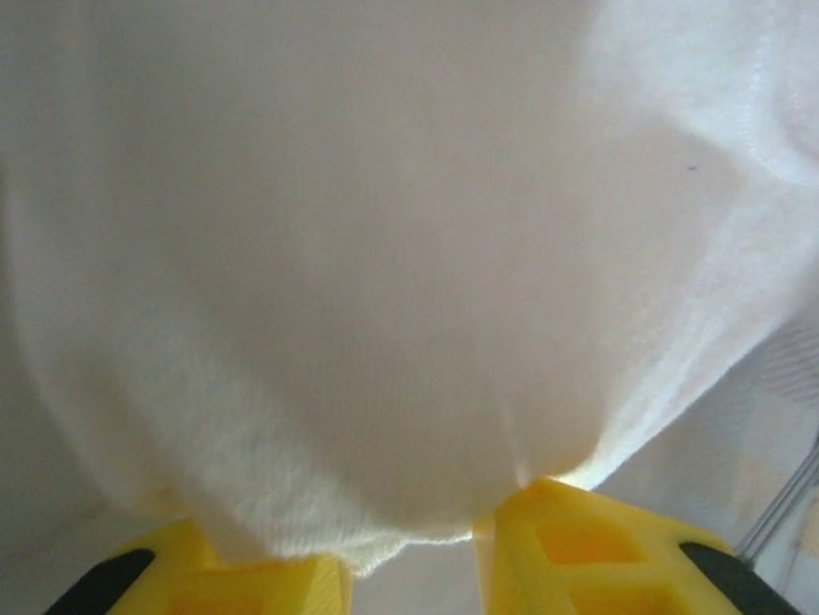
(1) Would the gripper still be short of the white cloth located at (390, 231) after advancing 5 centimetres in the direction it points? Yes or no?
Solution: No.
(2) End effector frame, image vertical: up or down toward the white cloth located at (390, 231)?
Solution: up
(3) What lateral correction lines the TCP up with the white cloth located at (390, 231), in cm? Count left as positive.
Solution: 0.4
